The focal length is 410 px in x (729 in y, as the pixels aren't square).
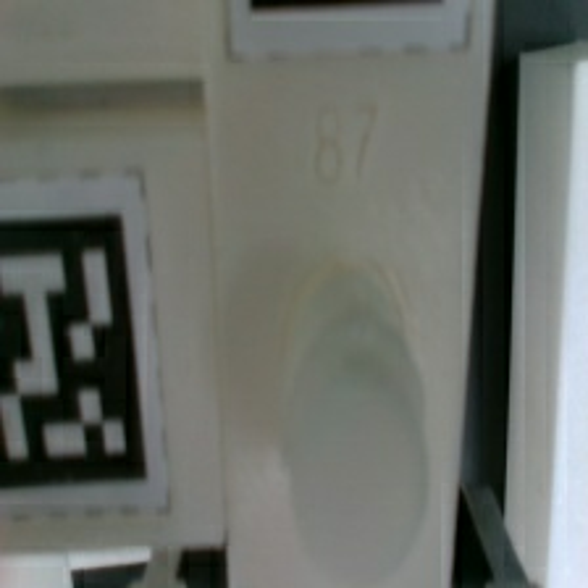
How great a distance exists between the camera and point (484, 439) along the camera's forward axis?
16.8 cm

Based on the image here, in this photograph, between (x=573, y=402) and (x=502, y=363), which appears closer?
(x=573, y=402)

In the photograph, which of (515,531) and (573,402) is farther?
(515,531)

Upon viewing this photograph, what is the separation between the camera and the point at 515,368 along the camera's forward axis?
0.509ft

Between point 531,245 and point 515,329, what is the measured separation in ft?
0.071

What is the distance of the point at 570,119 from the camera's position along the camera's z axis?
0.381ft

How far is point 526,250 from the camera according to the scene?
0.469 feet

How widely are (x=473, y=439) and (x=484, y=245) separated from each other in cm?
4.6

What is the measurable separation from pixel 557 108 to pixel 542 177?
0.55 inches

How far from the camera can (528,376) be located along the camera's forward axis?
0.147m

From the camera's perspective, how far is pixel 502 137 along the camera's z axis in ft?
0.476

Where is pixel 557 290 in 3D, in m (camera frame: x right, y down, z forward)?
(0.080, 0.000, 0.128)

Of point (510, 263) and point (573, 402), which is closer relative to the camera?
point (573, 402)

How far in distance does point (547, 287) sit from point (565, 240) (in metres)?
0.013

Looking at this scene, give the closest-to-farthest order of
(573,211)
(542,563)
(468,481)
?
(573,211) < (542,563) < (468,481)

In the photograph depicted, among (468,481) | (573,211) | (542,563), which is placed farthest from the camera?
(468,481)

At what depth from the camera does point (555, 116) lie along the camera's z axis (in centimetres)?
12.3

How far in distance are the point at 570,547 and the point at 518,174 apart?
0.249 feet

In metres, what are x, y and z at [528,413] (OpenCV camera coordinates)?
(0.083, 0.025, 0.149)

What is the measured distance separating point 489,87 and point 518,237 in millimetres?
32

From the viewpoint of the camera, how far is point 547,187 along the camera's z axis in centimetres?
12.9

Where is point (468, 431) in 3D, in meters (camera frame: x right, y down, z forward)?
(0.069, 0.032, 0.167)

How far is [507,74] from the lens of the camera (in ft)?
0.463
